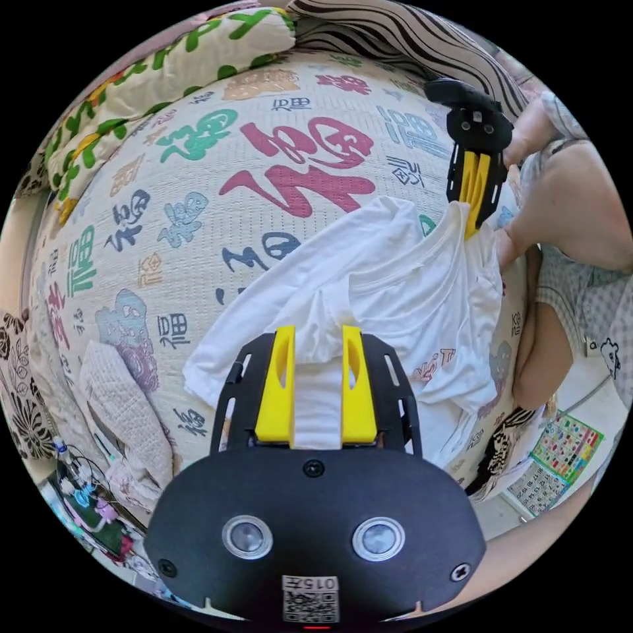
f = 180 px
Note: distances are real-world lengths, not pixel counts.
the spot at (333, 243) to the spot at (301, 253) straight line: 4.0 cm
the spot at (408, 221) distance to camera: 21.1 cm
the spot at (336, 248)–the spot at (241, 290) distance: 12.5 cm
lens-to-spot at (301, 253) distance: 20.7 cm
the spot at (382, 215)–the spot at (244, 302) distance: 20.7 cm
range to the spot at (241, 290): 20.9 cm
